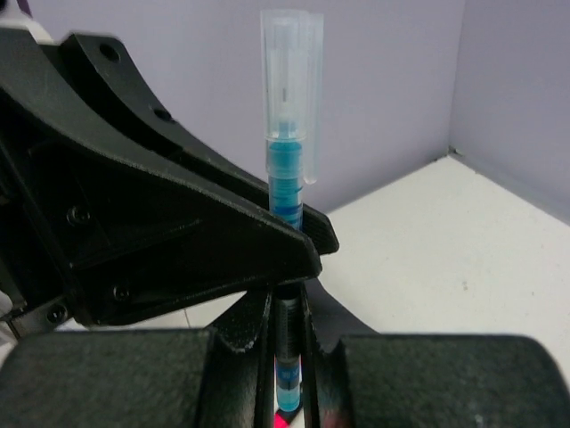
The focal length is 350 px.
Need depth of the surface at (192, 36) from the camera.
Answer:
About 527 mm.
From the camera's point of view, is the surface at (162, 78) more than 900 mm away?
Answer:
No.
From this vantage point, how far off is the surface at (224, 23)?
Answer:
About 537 mm.
So how far away from us is the surface at (494, 169) in this picture?
Answer:
About 789 mm.
Which lies at the greater depth: the surface at (535, 165) or the surface at (121, 160)?
Answer:
The surface at (535, 165).
Could you work out the distance between the surface at (224, 23) and the surface at (162, 78)?
Answer:
About 128 mm.
If I'm looking through this camera, how far away is the surface at (336, 274)?
Answer:
About 667 mm.
distance the surface at (121, 160) and the surface at (192, 36)
Answer:
About 515 mm.
